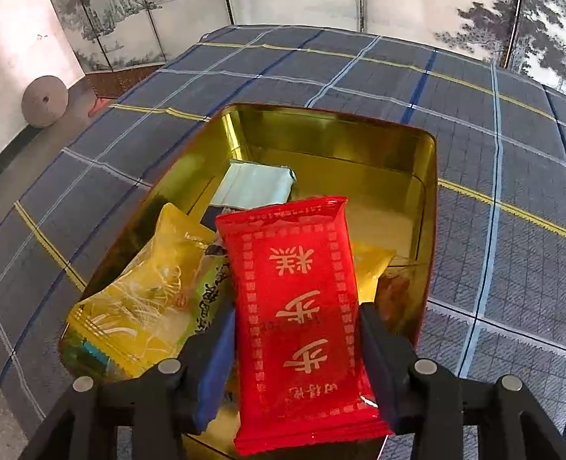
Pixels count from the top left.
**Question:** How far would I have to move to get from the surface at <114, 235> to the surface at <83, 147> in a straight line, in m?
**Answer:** 0.204 m

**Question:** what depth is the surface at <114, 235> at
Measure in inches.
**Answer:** 9.3 in

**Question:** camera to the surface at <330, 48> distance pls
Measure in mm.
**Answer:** 408 mm

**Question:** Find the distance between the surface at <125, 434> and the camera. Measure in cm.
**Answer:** 14.0 cm

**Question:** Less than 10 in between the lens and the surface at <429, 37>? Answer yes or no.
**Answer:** no

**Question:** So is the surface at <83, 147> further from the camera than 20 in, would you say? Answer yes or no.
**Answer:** no

